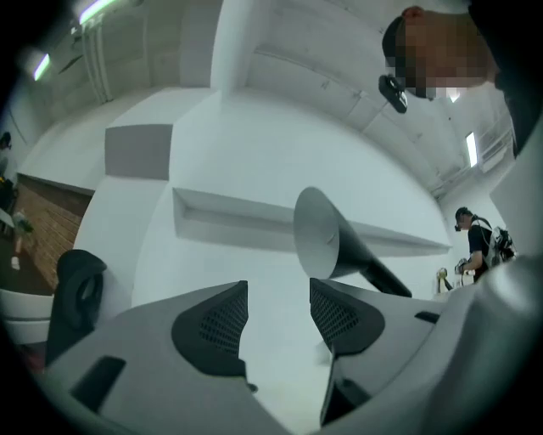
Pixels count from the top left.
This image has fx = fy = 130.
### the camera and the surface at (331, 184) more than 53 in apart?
nope

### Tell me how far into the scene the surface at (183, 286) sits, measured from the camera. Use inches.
About 15.9 in from the camera.

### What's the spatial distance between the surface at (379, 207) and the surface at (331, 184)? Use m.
Roughly 0.381 m.

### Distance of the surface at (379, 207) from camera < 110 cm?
yep

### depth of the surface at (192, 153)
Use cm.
Around 43.2 cm.

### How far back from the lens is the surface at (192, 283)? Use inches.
Estimated at 16.6 in.

